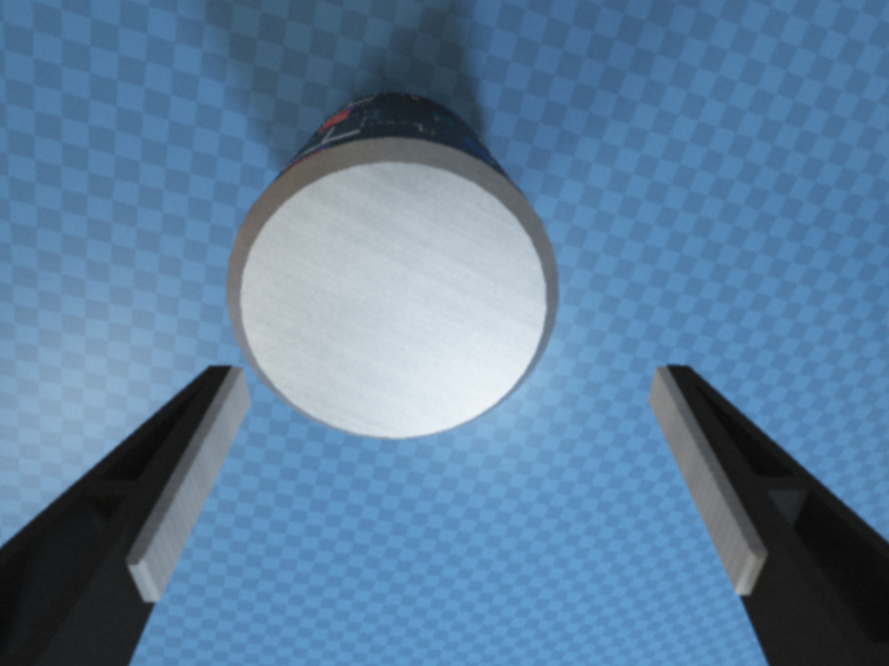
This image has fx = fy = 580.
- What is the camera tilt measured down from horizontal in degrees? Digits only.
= 62
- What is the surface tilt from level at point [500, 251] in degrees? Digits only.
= 0
